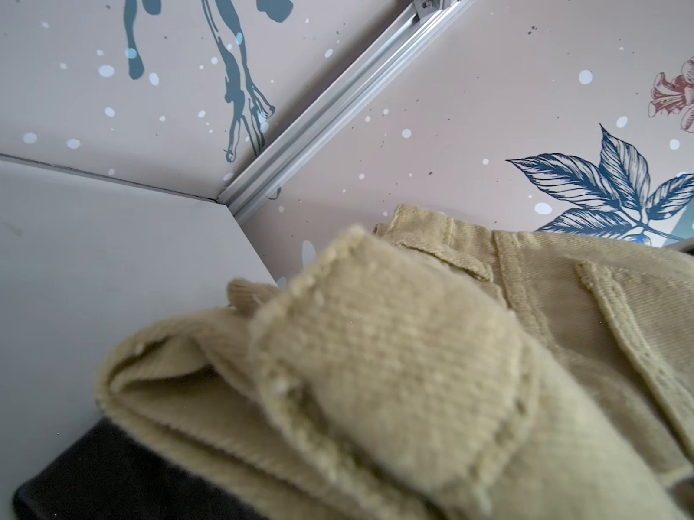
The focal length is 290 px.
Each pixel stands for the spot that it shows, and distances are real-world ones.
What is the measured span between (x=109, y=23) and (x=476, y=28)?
41.7cm

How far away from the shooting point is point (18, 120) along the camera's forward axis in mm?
231

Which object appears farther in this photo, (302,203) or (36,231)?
(302,203)

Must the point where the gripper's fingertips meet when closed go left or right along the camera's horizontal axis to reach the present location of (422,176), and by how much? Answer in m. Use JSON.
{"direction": "right", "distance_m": 0.108}

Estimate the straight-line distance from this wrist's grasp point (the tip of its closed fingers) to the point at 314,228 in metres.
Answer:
0.387

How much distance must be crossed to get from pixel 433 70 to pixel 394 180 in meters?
0.153

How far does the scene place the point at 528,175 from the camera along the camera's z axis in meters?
0.383

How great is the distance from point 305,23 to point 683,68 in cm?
45.7

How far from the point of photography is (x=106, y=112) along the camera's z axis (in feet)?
0.897

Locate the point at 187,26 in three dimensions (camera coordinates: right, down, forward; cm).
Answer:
(-14.7, -20.3, 27.0)

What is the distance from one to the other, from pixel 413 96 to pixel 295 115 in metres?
0.187

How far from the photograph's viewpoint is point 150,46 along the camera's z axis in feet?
0.857

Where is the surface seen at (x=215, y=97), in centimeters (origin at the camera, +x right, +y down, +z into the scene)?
(-15.5, -18.1, 34.7)

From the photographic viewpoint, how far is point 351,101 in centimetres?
42.8

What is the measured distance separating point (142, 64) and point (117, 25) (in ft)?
0.110

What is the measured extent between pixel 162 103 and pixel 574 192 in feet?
1.638

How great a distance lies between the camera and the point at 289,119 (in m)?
0.467

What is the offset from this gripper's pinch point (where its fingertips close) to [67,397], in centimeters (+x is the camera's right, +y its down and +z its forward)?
(-15.3, 2.1, 6.7)

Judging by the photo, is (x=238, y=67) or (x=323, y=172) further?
(x=323, y=172)

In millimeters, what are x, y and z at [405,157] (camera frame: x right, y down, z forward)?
(86, -141, 424)

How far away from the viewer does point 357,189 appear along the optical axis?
445 millimetres

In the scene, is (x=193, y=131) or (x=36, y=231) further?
(x=193, y=131)

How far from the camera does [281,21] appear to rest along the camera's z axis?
0.325 meters

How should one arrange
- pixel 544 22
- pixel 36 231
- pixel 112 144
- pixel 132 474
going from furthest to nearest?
pixel 544 22
pixel 112 144
pixel 36 231
pixel 132 474

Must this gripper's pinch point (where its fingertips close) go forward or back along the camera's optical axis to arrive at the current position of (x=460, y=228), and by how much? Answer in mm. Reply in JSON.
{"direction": "forward", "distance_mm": 77}

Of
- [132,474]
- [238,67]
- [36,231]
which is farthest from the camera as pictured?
[238,67]

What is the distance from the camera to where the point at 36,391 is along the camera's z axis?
15.4 cm
